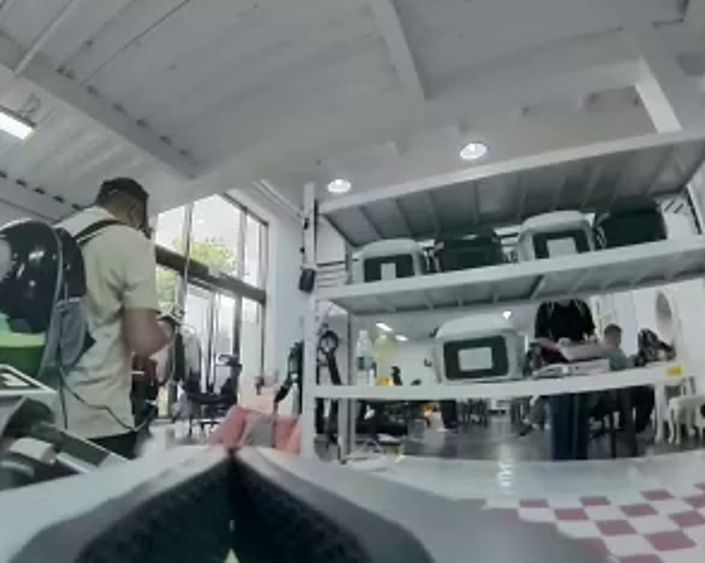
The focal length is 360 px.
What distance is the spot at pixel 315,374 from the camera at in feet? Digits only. 5.7
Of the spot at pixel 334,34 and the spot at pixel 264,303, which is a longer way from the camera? spot at pixel 264,303
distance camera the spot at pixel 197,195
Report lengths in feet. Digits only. 10.8
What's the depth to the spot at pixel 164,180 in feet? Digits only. 10.5
